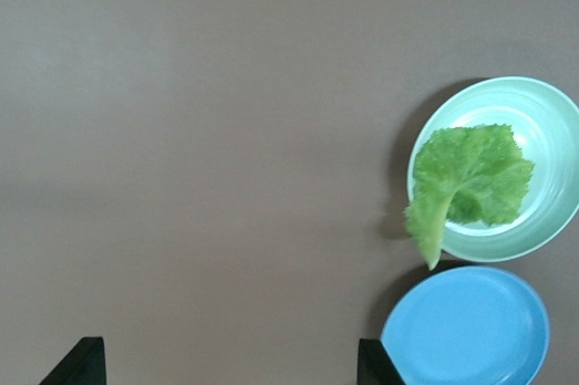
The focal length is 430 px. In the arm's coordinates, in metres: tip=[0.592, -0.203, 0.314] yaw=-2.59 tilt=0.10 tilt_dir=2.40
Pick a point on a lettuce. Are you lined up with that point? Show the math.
Lettuce: pixel (472, 173)
Where the gripper would land: (240, 202)
Gap right in the image ≈ 0.250 m
Gap up in the image ≈ 0.030 m
Image right, in the arm's axes = (cos(yaw), sin(yaw)) = (cos(-2.59), sin(-2.59)) = (-0.852, -0.524)
Image up, in the arm's axes = (-sin(yaw), cos(yaw)) = (0.524, -0.852)
Move = gap right × image right + gap up × image up = 0.250 × (-0.852, -0.524) + 0.030 × (0.524, -0.852) = (-0.197, -0.157) m
Target = tip + move = (0.592, -0.203) + (-0.197, -0.157) = (0.395, -0.360) m
Length of the move = √((-0.197)² + (-0.157)²) = 0.252 m
Lined up (within 0.02 m)? 0.252 ≥ 0.02, so no
